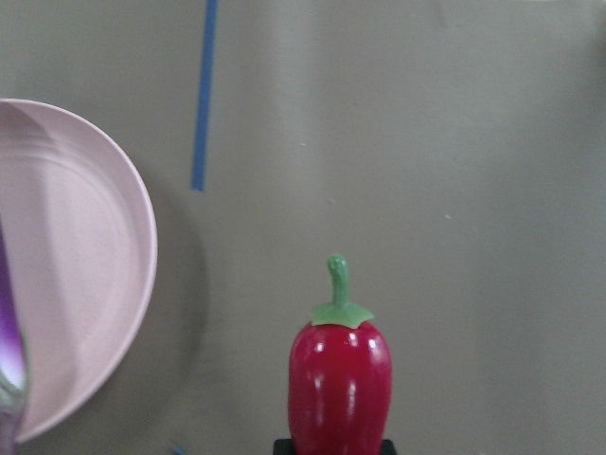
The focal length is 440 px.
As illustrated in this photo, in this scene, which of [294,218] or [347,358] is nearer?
[347,358]

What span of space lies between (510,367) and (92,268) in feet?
0.960

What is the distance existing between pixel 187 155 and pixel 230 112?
0.049 metres

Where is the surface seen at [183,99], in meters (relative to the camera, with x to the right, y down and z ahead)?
(-0.096, -0.104, 0.351)

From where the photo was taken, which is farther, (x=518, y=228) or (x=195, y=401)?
(x=518, y=228)

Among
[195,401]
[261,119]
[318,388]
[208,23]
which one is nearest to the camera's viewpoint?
[318,388]

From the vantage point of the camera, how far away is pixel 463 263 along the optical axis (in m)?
0.317

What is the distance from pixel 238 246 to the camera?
315mm

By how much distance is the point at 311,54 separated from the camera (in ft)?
1.212

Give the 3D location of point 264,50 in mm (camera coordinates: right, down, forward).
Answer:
(-32, -150, 369)

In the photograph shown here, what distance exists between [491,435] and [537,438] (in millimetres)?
29

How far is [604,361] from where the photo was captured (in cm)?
29.6

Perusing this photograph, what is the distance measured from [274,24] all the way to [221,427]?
318 millimetres

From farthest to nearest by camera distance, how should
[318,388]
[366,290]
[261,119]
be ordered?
1. [261,119]
2. [366,290]
3. [318,388]

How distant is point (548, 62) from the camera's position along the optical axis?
0.379 metres

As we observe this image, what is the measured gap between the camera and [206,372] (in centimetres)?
28.8

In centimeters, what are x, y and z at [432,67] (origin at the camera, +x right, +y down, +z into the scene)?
(10.8, -13.7, 37.1)

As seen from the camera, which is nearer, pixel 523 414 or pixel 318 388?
pixel 318 388

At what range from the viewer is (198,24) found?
37.4 cm

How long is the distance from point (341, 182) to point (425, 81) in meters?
0.119

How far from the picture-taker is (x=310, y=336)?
0.148 metres

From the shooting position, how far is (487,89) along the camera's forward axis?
0.366 meters

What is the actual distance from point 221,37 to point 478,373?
0.327 metres
